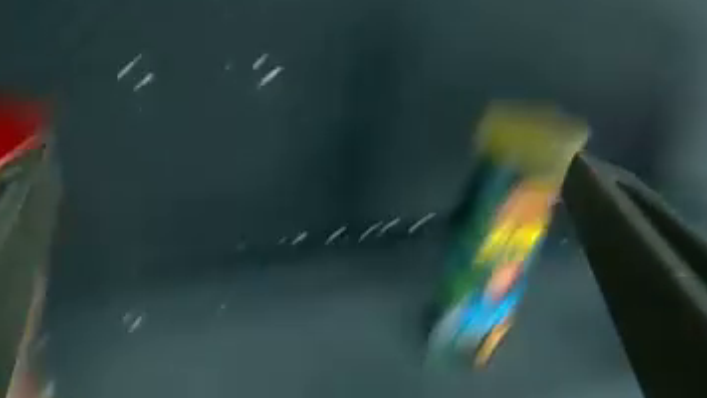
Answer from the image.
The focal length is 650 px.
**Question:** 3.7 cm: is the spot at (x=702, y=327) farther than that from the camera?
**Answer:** Yep.

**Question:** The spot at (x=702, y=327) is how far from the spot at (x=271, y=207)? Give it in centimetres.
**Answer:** That's roughly 45.6 cm.

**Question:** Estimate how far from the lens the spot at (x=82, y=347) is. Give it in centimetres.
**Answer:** Maybe 48.7 cm.

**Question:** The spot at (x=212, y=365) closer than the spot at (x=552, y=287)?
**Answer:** Yep.

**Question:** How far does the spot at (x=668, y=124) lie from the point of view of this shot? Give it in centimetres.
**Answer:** About 75.3 cm from the camera.

